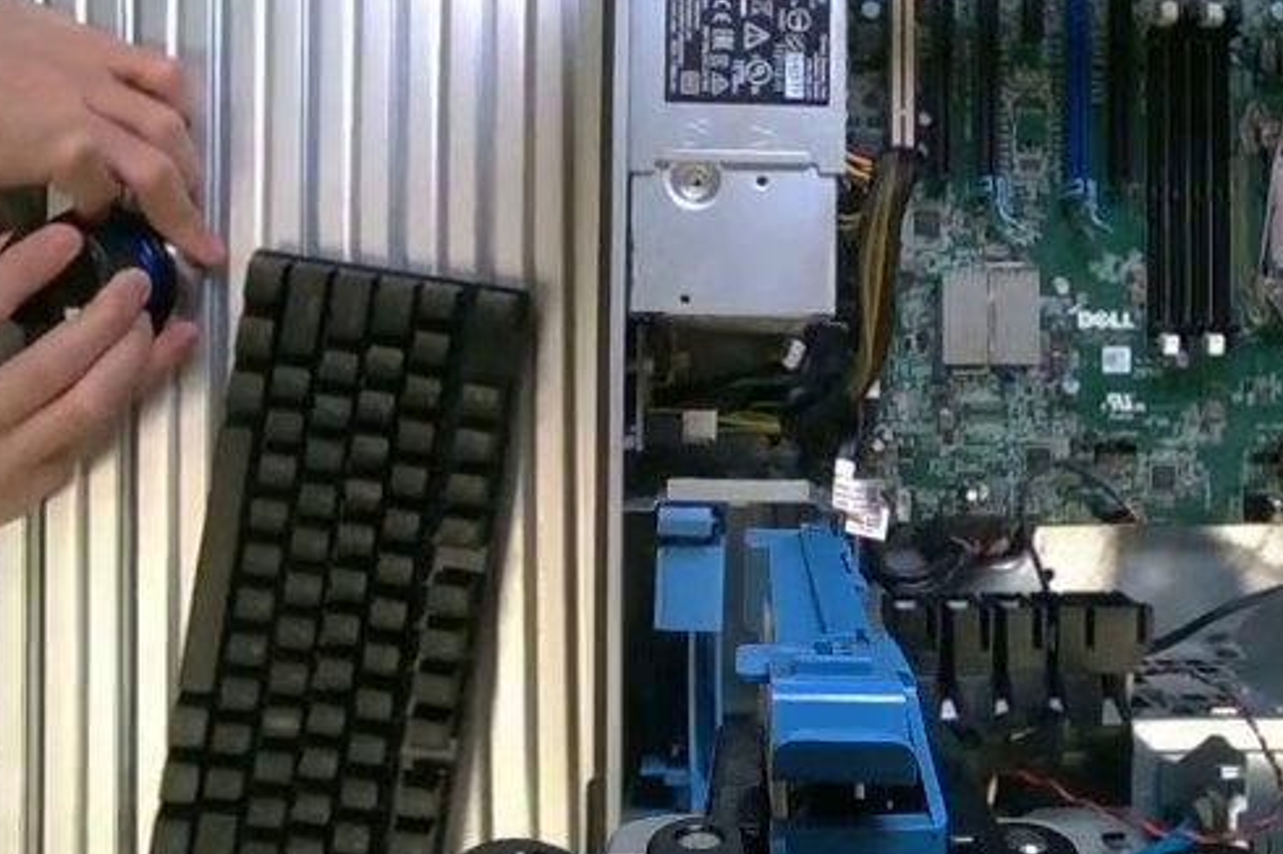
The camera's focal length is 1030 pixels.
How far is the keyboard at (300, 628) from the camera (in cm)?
43.9
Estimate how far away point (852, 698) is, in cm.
11.4
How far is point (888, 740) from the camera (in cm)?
10.9
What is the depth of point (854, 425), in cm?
40.3
